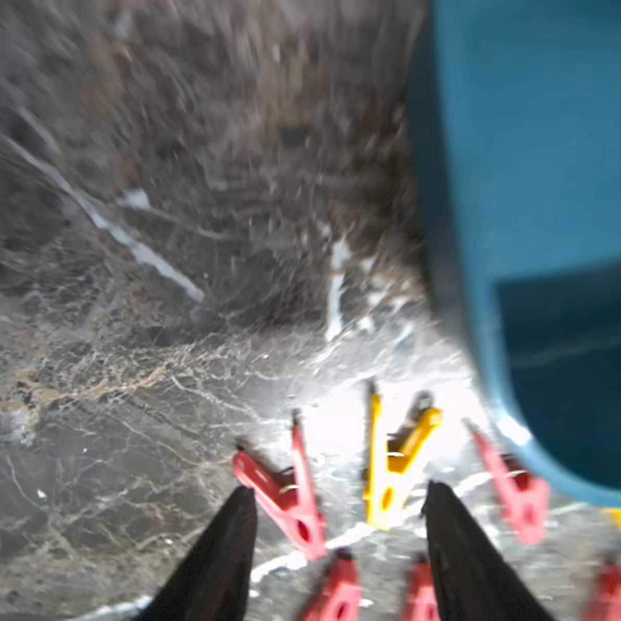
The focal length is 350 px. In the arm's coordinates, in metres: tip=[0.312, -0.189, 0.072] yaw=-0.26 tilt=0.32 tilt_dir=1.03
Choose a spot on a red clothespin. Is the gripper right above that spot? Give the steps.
Red clothespin: at (287, 503)
Spot straight below the gripper: (324, 402)
Offset right in the image ≈ -0.015 m
Offset up in the image ≈ -0.039 m
Image right, in the arm's axes = (cos(yaw), sin(yaw)) = (cos(-0.26), sin(-0.26)) = (0.966, -0.257)
Image up, in the arm's axes = (-sin(yaw), cos(yaw)) = (0.257, 0.966)
Move = offset right × image right + offset up × image up = -0.015 × (0.966, -0.257) + (-0.039) × (0.257, 0.966) = (-0.025, -0.034) m
New position = tip + move = (0.312, -0.189) + (-0.025, -0.034) = (0.287, -0.223) m
Length of the move = √((-0.025)² + (-0.034)²) = 0.042 m
Lined up (within 0.02 m)? 0.042 ≥ 0.02, so no
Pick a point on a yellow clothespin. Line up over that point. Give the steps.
Yellow clothespin: at (394, 469)
Spot straight below the gripper: (324, 402)
Offset right in the image ≈ 0.029 m
Offset up in the image ≈ -0.025 m
Image right, in the arm's axes = (cos(yaw), sin(yaw)) = (cos(-0.26), sin(-0.26)) = (0.966, -0.257)
Image up, in the arm's axes = (-sin(yaw), cos(yaw)) = (0.257, 0.966)
Move = offset right × image right + offset up × image up = 0.029 × (0.966, -0.257) + (-0.025) × (0.257, 0.966) = (0.022, -0.032) m
New position = tip + move = (0.312, -0.189) + (0.022, -0.032) = (0.334, -0.221) m
Length of the move = √(0.022² + (-0.032)²) = 0.039 m
Lined up already (within 0.02 m)? 0.039 ≥ 0.02, so no
